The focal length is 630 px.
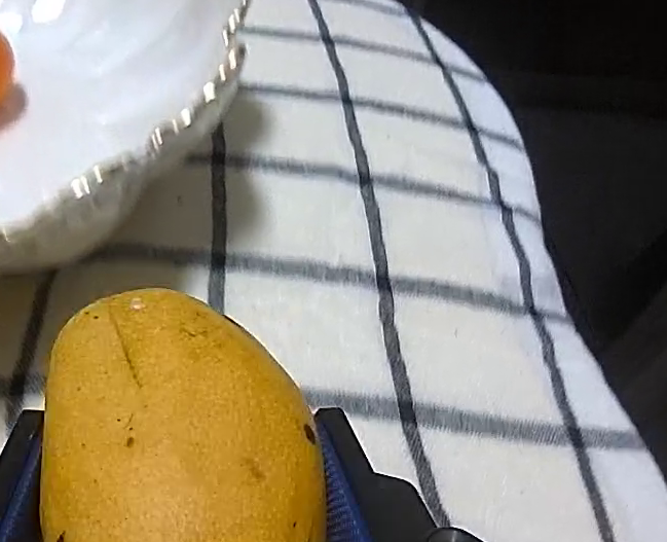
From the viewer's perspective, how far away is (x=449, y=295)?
0.236 meters

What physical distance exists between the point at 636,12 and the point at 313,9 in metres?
0.325

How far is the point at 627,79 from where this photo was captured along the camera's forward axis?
51.8cm

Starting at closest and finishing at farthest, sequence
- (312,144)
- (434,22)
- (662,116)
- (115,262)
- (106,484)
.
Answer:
1. (106,484)
2. (115,262)
3. (312,144)
4. (662,116)
5. (434,22)

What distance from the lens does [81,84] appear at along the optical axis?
0.265 m

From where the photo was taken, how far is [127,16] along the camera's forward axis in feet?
0.900

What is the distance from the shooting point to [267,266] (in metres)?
0.228

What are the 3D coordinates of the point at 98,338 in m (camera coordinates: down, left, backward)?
(0.012, 0.041, -0.106)

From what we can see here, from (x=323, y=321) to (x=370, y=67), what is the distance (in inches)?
6.30

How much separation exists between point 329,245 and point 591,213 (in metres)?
0.449

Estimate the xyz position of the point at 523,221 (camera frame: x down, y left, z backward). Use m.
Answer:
(-0.021, -0.084, -0.267)

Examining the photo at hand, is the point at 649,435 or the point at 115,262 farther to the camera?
the point at 649,435

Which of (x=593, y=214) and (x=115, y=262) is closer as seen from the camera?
(x=115, y=262)

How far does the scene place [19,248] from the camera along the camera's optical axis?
0.151 meters

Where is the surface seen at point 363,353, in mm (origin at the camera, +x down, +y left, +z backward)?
(27, -10, -213)

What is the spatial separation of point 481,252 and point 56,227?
0.166 m

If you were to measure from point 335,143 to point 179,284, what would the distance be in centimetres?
10.1

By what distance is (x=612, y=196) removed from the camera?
0.565 m

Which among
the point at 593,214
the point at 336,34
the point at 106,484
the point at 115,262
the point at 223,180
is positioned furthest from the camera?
the point at 593,214

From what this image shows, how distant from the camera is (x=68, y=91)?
26.2cm

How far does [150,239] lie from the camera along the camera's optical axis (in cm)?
22.6

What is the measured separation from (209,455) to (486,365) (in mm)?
147
